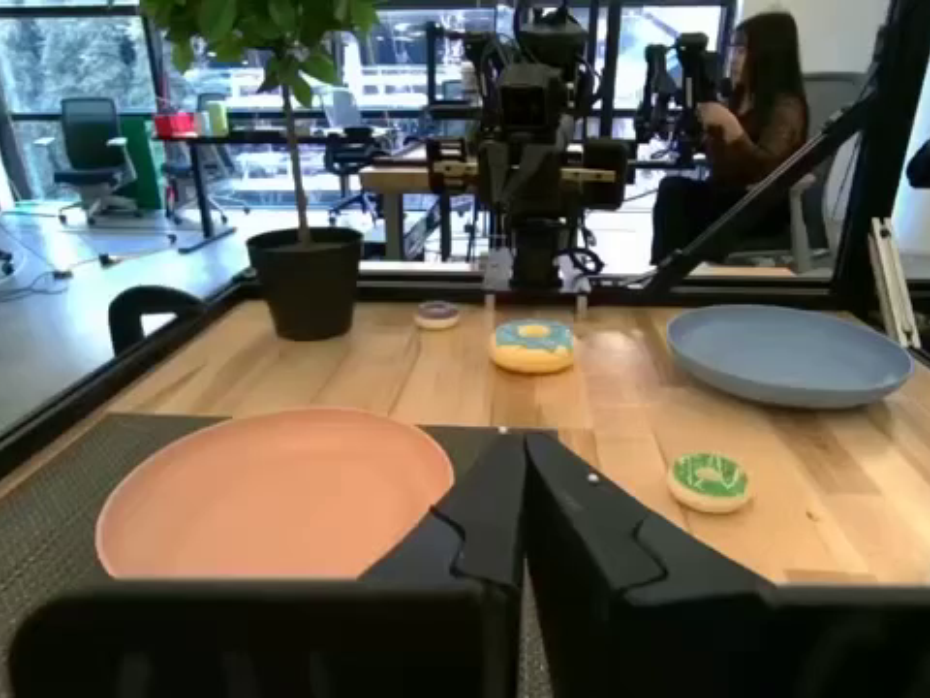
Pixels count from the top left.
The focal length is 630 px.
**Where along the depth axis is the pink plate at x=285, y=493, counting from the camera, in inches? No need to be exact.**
About 15 inches from the camera.

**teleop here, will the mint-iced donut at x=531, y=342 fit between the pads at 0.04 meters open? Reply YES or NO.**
NO.

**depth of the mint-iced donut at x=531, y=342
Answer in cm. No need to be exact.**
That's 57 centimeters.

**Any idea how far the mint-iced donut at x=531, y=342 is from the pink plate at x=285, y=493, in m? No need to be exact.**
They're about 0.27 meters apart.

